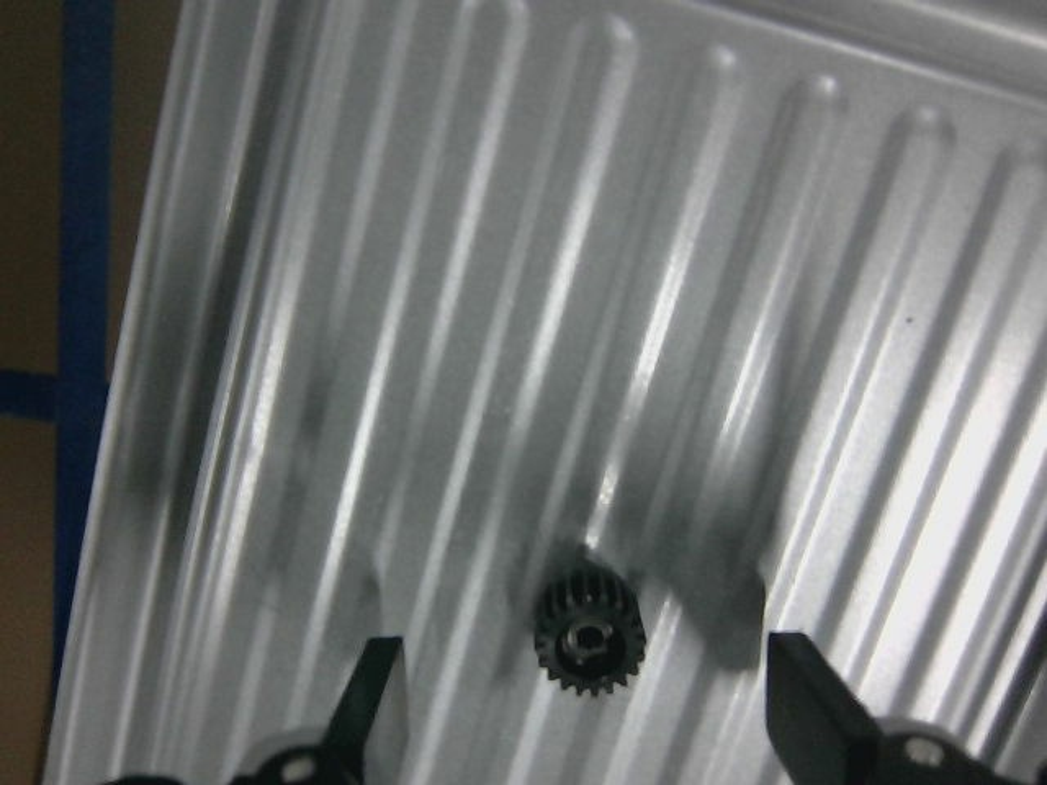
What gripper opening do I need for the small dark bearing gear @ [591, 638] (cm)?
2.1

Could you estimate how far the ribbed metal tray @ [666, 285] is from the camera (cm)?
14.4

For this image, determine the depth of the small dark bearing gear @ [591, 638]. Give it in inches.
5.8

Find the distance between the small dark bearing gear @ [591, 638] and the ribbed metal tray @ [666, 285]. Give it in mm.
70

